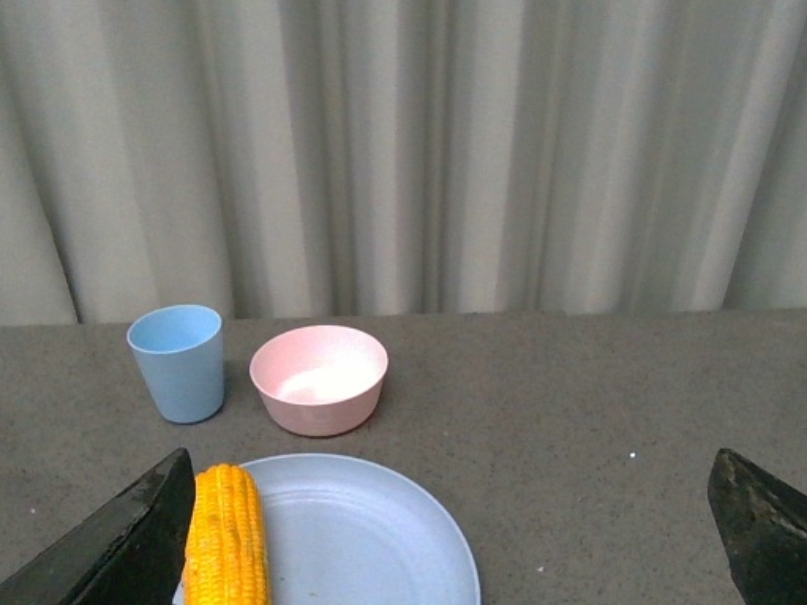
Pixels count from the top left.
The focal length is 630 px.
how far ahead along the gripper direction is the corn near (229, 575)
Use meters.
About 0.158 m.
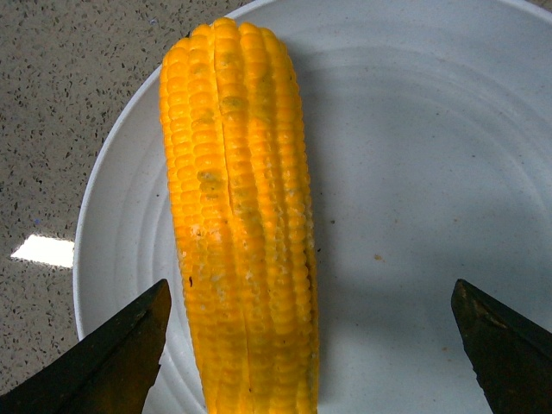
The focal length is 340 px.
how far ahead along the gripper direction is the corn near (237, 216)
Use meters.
About 0.013 m.
